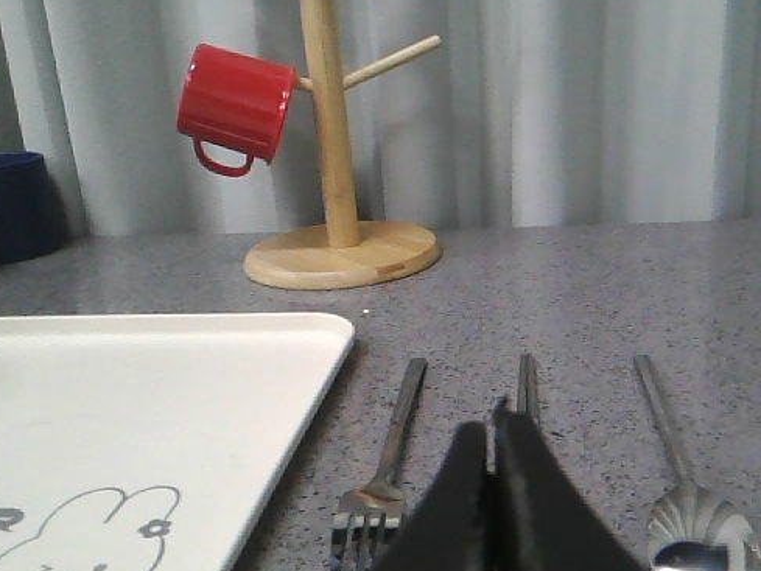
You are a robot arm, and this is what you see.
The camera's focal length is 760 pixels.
To push the thin shiny metal handle at (x=410, y=392) away from the gripper, which side of it should your hand go on, right or left, as seen from the camera?
[A] left [B] right
B
If the spoon at (x=702, y=548) is to end up where the fork at (x=371, y=509) is now, must it go right or left in the camera view?
[A] left [B] right
A
If this photo were printed on clear film and viewed from the back, would the thin shiny metal handle at (x=410, y=392) be on the left or right of the spoon at (x=702, y=548)?
[A] right [B] left
A
A card covers exactly one half of the image, left or right. Which half must it be if the part of the white plate at (x=147, y=431) is showing?
[A] left [B] right
B
On a centred gripper, which side is a bumper pad against the white plate at (x=147, y=431) least needed, right or left?
[A] right [B] left
A
